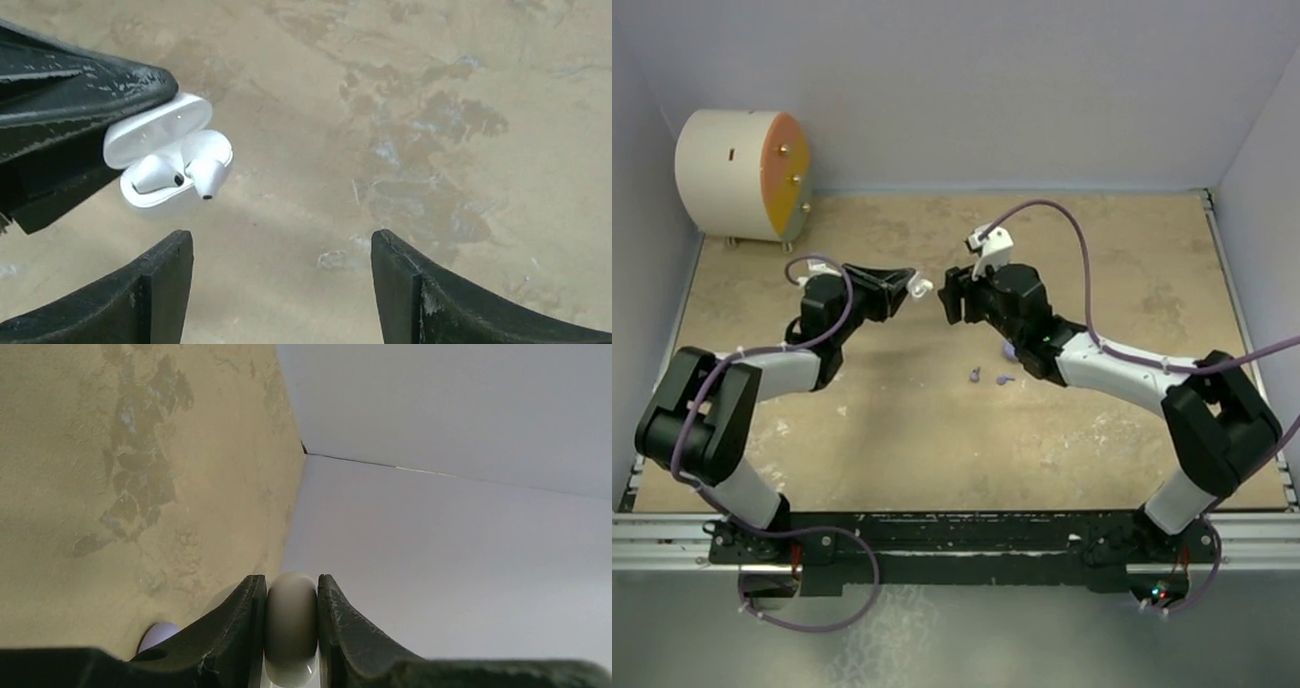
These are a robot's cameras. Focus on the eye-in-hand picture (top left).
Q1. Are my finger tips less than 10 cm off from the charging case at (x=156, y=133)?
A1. yep

